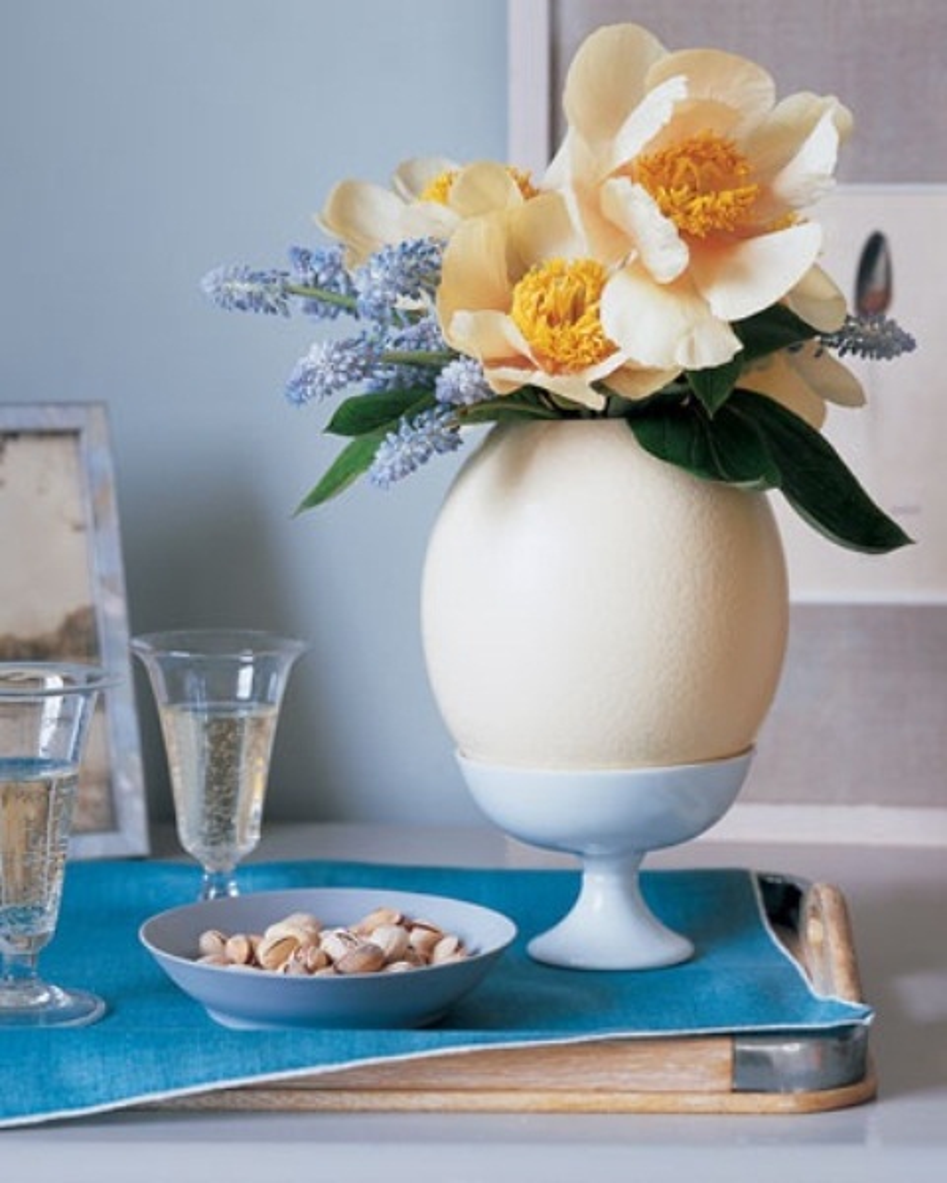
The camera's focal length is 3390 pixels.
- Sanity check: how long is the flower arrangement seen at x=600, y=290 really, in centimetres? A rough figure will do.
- roughly 23 cm
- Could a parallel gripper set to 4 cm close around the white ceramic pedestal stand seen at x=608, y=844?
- no
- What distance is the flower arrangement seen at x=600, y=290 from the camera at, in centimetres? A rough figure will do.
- roughly 112 cm
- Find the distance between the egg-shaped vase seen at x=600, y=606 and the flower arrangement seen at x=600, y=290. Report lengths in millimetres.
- roughly 105 mm
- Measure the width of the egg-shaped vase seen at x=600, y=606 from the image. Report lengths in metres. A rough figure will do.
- roughly 0.13 m
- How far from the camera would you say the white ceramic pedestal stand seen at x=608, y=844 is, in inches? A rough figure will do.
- roughly 46 in
